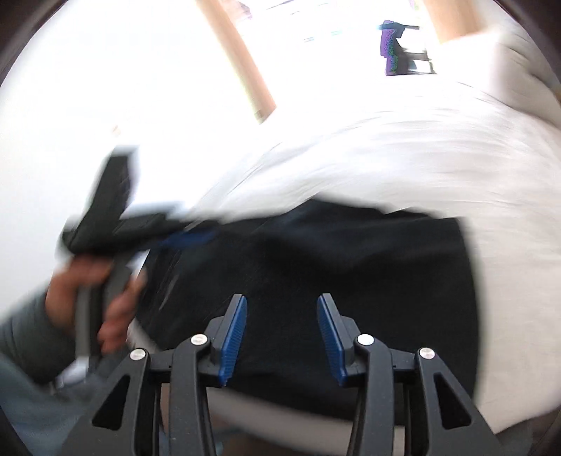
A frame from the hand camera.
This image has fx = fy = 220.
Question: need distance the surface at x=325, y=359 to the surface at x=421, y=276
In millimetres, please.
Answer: 149 millimetres

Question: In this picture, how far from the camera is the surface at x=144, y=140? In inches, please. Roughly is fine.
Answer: 41 inches

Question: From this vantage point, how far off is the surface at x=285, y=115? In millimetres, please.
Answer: 911 millimetres

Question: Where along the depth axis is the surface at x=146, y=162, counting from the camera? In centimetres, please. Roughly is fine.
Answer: 109 centimetres

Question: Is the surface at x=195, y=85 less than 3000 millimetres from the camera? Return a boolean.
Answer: true

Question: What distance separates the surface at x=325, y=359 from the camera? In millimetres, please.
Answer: 210 millimetres

